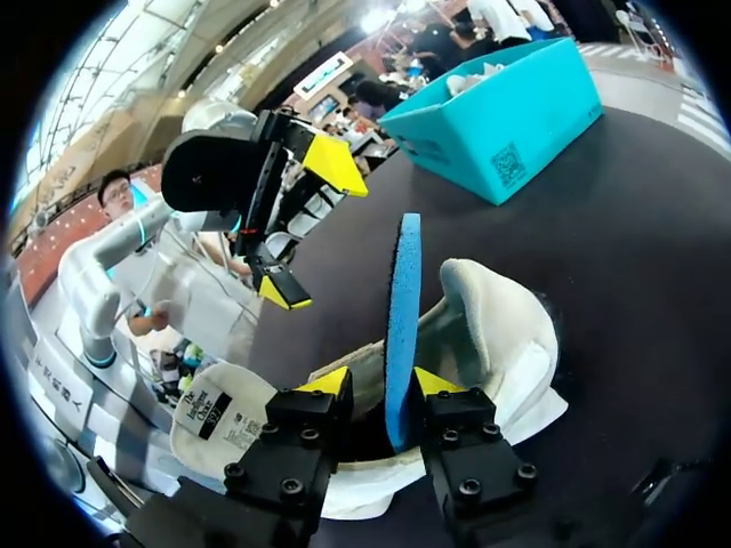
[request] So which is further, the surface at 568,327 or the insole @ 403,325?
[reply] surface at 568,327
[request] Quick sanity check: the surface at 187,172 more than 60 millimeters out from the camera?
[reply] yes
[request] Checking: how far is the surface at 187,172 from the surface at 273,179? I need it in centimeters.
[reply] 7.4
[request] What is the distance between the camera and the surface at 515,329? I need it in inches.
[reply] 3.2
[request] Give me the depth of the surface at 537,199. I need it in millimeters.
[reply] 224
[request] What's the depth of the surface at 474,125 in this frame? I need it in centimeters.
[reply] 19.8
